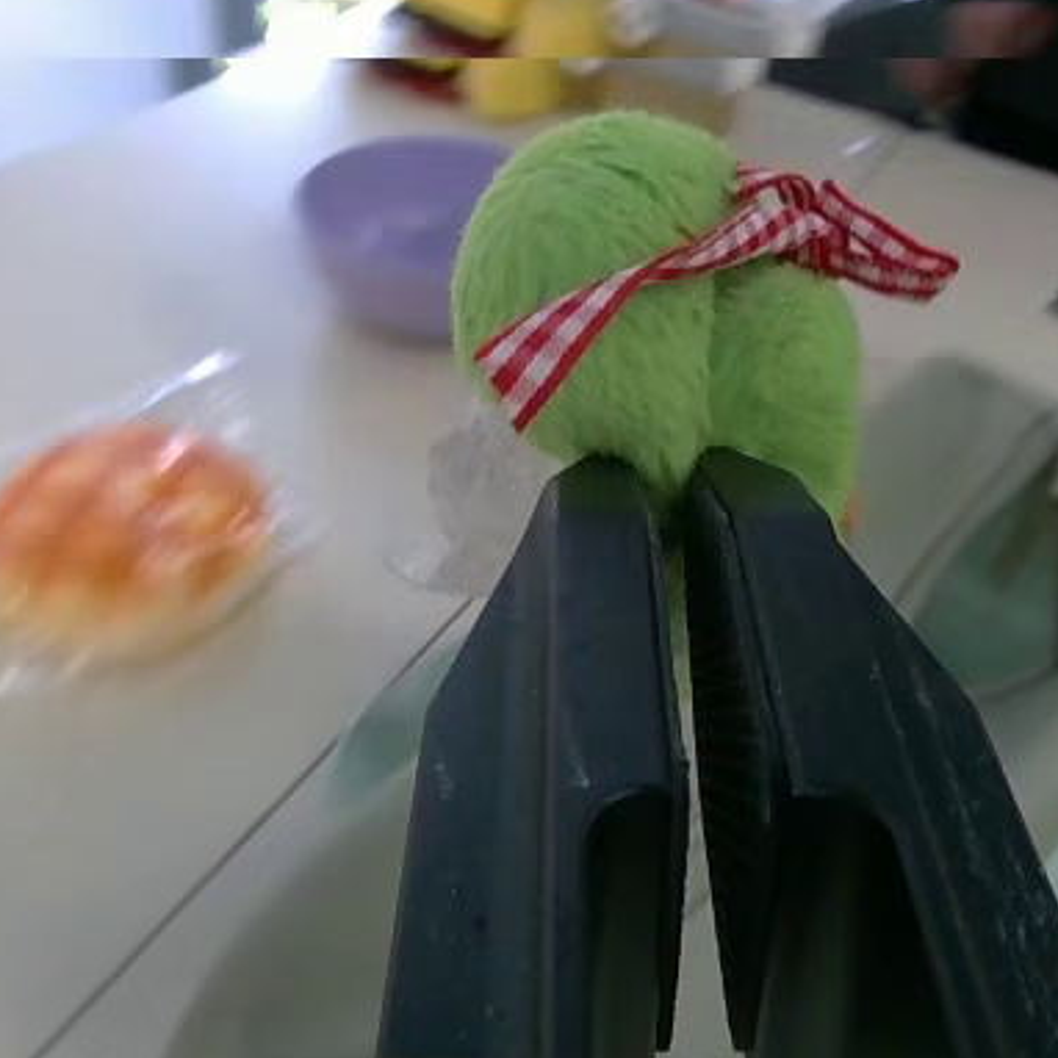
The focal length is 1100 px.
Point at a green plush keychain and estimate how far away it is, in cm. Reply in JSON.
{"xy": [655, 317], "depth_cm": 9.8}
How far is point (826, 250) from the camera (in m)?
0.112
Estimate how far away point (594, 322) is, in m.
0.096
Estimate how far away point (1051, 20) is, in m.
0.904
